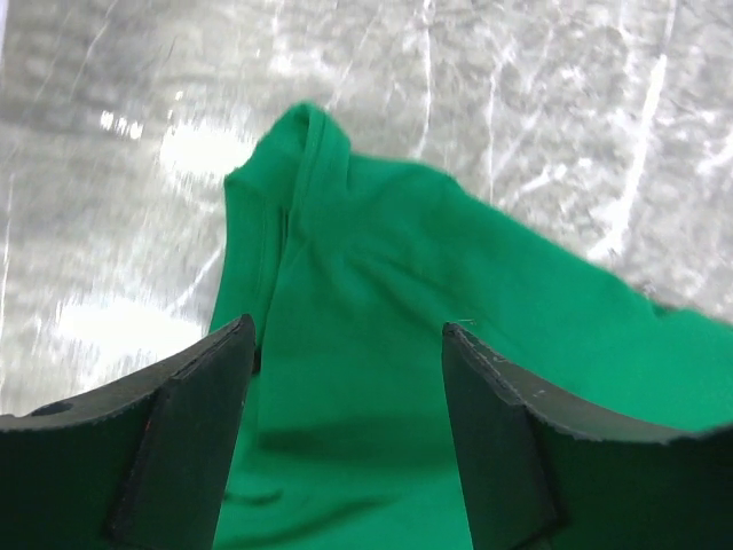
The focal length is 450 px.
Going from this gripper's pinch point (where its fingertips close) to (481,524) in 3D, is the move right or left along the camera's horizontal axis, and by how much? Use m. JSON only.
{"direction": "right", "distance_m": 0.032}

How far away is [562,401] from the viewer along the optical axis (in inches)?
3.31

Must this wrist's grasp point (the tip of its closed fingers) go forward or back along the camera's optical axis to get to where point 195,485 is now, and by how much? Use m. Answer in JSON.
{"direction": "back", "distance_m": 0.049}

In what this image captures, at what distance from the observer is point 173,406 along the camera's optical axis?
89 mm

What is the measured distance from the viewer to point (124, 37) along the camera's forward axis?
178mm

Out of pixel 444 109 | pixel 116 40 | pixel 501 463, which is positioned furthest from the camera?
pixel 444 109

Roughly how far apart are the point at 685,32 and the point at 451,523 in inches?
11.28

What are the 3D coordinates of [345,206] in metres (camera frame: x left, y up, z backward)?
(0.009, 0.031, -0.198)

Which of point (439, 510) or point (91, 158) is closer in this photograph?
point (91, 158)

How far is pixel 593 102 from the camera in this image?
0.226 metres

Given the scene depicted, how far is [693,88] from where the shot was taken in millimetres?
237

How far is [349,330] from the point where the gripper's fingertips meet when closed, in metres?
0.064

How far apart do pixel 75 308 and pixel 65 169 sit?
59 millimetres

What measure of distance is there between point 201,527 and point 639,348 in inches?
9.64

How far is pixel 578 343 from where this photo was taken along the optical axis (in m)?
0.243

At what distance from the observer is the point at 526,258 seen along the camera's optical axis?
0.228m

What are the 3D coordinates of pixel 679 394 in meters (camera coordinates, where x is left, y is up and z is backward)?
(-0.189, -0.070, -0.266)

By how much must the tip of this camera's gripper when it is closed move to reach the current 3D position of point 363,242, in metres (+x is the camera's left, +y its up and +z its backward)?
(-0.005, 0.034, -0.055)

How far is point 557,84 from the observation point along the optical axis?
0.220 m

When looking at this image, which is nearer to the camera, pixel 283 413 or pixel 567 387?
pixel 283 413

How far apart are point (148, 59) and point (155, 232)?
0.231 feet

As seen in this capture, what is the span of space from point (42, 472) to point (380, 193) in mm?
166

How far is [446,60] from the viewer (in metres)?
0.207

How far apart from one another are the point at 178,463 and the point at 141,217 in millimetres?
132

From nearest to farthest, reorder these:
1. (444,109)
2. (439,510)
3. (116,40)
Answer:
(116,40), (444,109), (439,510)

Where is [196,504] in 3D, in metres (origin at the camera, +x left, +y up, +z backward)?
(0.038, -0.052, -0.102)

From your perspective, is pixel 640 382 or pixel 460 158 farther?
pixel 640 382
